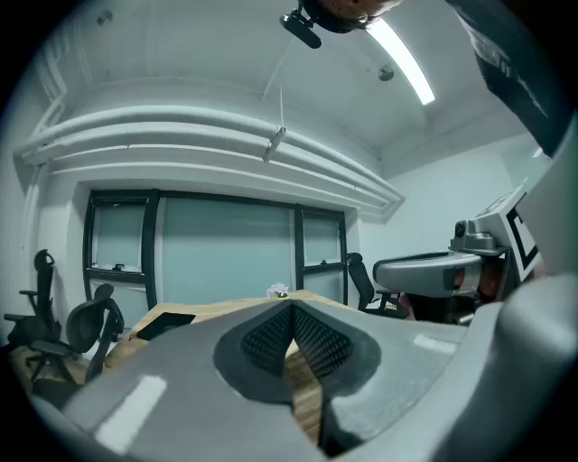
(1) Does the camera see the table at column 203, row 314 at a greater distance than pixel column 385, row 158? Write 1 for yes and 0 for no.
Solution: 0
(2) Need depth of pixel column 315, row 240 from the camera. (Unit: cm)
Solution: 192.4 cm
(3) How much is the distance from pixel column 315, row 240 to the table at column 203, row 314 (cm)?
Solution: 157.7 cm
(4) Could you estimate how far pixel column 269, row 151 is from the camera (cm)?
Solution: 100.5 cm
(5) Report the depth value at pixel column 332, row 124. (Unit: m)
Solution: 1.897 m
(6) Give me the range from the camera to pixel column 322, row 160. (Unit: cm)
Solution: 130.0 cm
